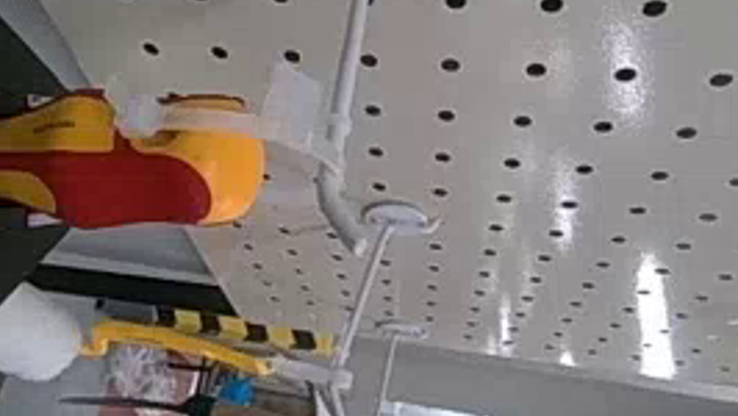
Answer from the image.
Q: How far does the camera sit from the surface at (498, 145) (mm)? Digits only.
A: 250
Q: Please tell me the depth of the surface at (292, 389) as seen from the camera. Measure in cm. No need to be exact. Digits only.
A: 255
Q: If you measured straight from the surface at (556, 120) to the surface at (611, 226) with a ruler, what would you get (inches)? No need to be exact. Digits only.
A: 3
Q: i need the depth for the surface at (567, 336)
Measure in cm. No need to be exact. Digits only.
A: 43
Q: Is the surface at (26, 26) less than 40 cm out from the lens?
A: yes
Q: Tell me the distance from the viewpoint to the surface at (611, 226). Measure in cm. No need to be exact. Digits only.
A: 29
